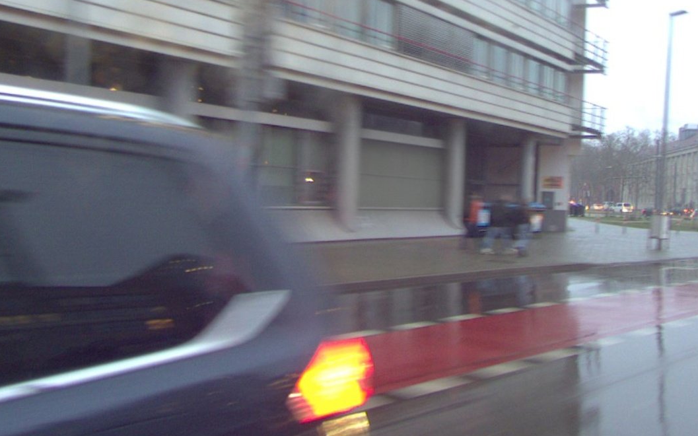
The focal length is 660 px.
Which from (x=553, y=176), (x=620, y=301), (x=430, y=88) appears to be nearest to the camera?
(x=620, y=301)

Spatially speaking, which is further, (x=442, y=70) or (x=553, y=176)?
(x=553, y=176)

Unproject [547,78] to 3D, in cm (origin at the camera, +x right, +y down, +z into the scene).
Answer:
(933, -615, 3028)

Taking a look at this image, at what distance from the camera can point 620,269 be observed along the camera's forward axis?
1651 cm

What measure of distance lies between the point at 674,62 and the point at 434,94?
10.2m

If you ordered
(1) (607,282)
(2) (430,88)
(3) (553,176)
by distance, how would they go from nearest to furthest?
(1) (607,282), (2) (430,88), (3) (553,176)

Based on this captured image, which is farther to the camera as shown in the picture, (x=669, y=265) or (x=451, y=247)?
(x=669, y=265)

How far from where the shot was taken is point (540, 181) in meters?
34.3

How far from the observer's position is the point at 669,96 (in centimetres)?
2492

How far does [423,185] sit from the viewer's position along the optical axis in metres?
23.4

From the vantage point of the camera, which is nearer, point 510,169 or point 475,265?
point 475,265

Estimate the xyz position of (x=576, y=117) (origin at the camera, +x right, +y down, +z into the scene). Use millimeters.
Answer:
(11993, -5022, 34152)

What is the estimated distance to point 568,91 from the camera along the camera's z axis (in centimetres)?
3378

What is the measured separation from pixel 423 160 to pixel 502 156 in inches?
507

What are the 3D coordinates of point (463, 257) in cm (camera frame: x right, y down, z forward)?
(295, 96, 1639)

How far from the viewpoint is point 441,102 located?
2208cm

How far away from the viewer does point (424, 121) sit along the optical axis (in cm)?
2355

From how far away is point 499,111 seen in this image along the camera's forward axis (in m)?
24.9

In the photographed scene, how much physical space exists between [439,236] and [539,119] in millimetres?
8205

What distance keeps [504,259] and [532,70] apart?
13066 mm

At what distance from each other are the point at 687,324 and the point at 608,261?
10.1 metres

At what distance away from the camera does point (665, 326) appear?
855 cm

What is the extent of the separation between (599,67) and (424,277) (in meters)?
24.9
